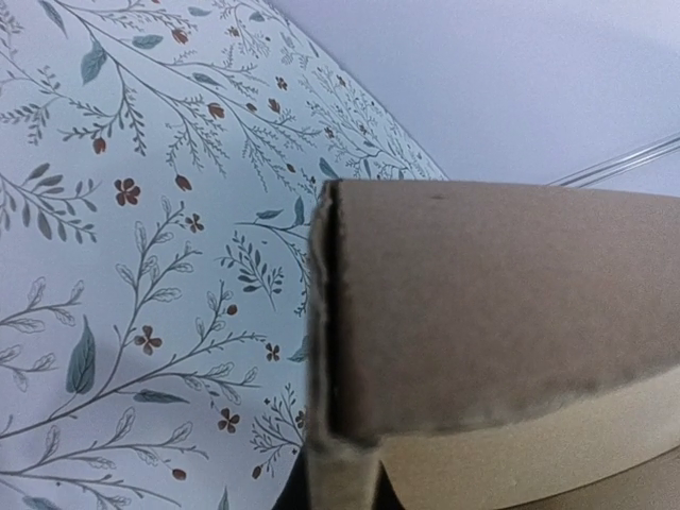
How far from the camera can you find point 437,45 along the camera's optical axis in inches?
17.24

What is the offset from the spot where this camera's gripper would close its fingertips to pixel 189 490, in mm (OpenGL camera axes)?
(-74, -67, -51)

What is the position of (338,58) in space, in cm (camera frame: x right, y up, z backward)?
(0.2, 26.6, -45.8)

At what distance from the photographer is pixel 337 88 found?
16.83 inches

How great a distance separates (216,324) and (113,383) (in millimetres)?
69

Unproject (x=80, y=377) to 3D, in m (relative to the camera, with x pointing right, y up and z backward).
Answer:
(-0.112, -0.056, -0.125)

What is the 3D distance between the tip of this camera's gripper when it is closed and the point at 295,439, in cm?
13.7

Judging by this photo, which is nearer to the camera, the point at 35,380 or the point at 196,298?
the point at 35,380

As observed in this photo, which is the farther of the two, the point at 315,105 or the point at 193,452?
the point at 315,105

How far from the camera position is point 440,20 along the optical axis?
0.402 metres

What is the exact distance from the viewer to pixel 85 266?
0.143 metres

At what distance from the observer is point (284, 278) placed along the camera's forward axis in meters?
0.251

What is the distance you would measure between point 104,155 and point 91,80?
5.4 centimetres

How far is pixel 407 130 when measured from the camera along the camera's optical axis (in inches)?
23.40

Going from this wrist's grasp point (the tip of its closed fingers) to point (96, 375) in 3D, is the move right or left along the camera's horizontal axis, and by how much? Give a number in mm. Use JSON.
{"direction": "left", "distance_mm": 108}

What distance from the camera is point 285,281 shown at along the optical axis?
25.1cm

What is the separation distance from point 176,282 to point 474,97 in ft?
1.751

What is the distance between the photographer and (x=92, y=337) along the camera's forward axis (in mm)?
136

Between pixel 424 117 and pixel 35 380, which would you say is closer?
pixel 35 380

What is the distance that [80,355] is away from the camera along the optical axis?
0.128 m

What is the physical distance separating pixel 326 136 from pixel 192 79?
16.2 centimetres

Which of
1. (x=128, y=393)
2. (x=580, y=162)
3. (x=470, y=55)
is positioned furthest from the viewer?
(x=580, y=162)

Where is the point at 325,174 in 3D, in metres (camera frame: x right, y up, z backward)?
(-0.010, 0.071, -0.338)

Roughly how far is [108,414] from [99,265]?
0.071 m

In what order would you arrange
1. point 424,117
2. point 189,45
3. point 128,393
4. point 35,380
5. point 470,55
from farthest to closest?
point 424,117
point 470,55
point 189,45
point 128,393
point 35,380

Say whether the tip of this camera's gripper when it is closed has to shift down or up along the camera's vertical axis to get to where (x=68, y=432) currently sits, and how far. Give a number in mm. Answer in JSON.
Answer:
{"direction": "down", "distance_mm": 25}

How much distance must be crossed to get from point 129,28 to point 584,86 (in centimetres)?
65.5
